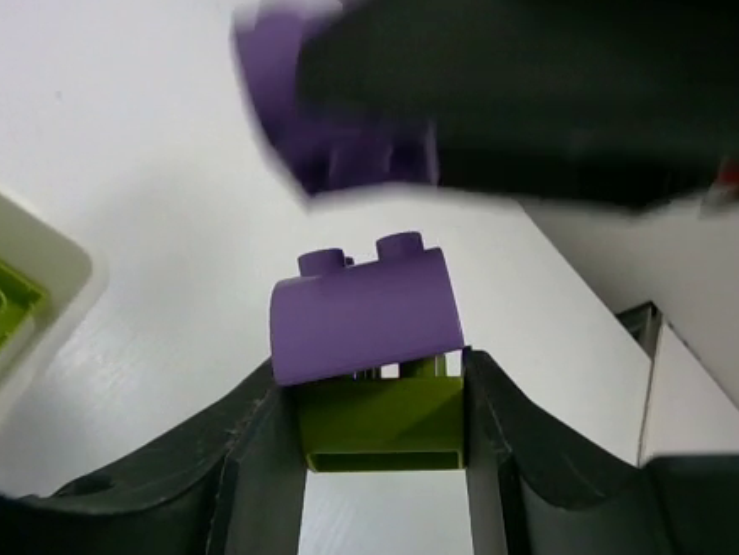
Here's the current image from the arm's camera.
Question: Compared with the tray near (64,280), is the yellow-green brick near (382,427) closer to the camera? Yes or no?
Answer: Yes

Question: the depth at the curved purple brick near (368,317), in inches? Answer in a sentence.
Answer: In this image, the depth of the curved purple brick near (368,317) is roughly 4.5 in.

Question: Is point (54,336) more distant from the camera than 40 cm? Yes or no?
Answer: No

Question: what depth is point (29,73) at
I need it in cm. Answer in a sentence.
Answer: The estimated depth of point (29,73) from the camera is 35.5 cm.

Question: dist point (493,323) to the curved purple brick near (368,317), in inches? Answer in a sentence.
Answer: The vector from point (493,323) to the curved purple brick near (368,317) has a length of 16.3 in.

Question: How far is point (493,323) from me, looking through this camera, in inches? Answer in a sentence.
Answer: From the viewpoint of this photo, point (493,323) is 20.3 in away.

